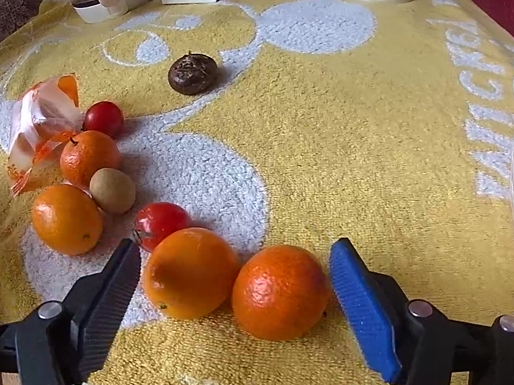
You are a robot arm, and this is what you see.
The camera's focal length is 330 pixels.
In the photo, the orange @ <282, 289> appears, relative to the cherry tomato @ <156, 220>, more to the right.
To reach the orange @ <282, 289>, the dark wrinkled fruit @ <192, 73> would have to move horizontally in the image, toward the right.
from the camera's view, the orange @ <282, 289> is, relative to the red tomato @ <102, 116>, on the right.
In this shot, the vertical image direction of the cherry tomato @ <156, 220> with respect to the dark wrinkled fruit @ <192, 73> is down.
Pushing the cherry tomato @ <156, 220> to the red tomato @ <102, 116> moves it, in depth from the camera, farther
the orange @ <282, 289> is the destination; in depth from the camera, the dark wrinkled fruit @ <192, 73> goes closer
